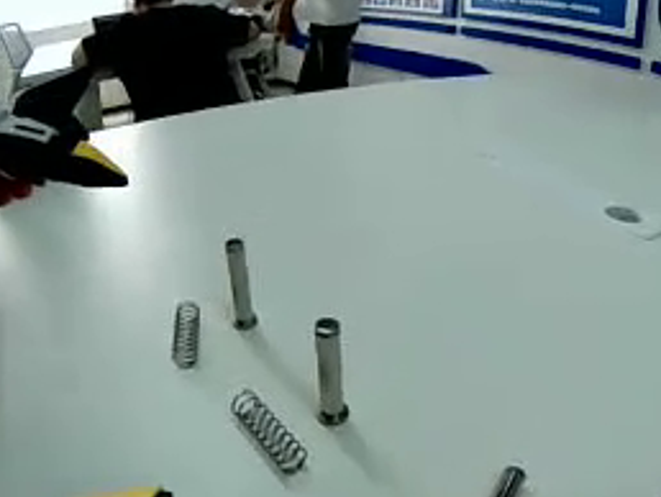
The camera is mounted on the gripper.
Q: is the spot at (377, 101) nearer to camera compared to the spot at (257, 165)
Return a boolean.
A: false
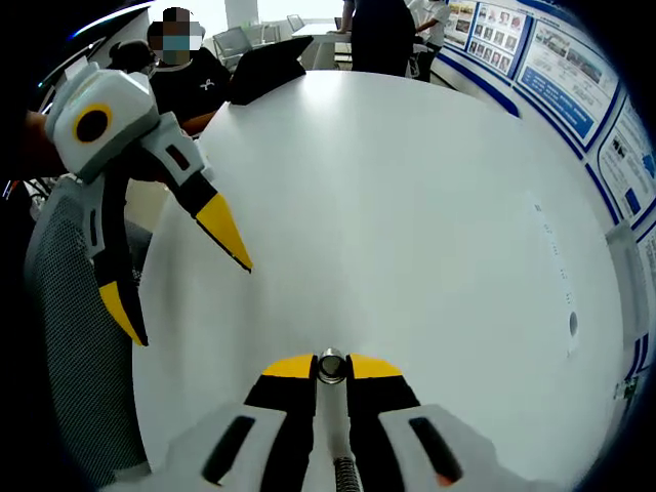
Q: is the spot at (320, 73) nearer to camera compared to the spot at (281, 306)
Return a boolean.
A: false
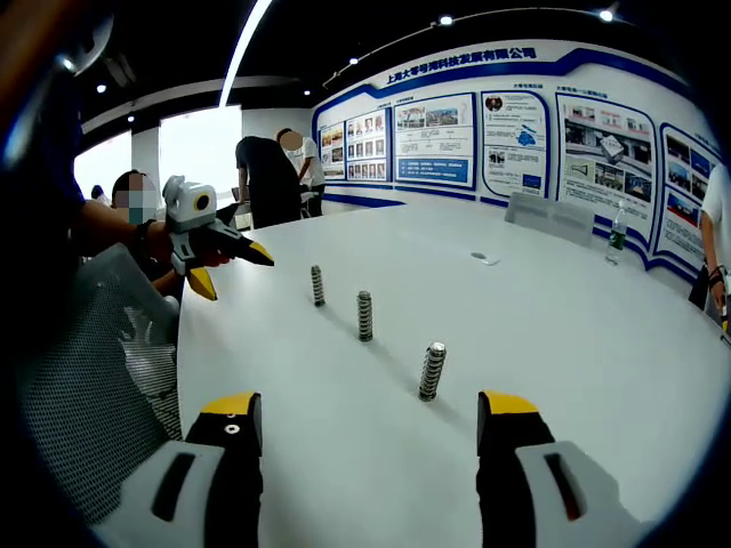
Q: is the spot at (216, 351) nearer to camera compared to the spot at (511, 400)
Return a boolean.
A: false
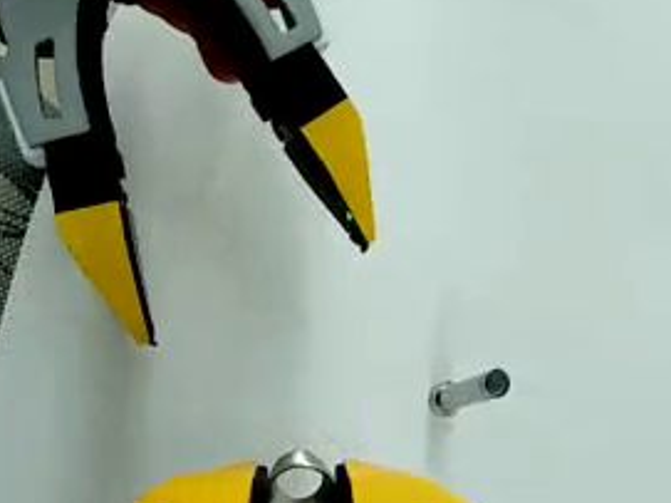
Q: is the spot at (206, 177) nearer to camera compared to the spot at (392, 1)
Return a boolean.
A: true
